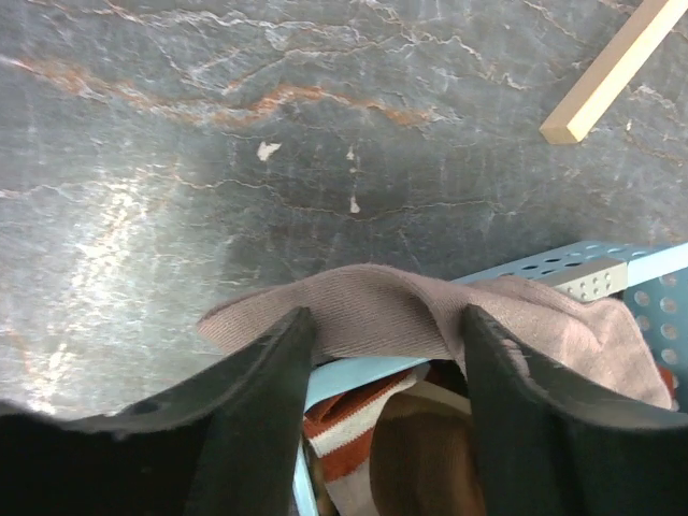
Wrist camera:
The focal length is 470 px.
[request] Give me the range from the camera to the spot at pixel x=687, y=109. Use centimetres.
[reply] About 27.3 cm.
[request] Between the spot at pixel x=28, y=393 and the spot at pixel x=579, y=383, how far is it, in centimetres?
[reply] About 21.3 cm.
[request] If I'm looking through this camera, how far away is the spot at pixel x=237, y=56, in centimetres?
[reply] About 20.1 cm.
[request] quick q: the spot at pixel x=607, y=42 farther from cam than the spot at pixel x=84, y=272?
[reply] Yes.
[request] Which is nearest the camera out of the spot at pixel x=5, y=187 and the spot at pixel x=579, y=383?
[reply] The spot at pixel x=579, y=383.
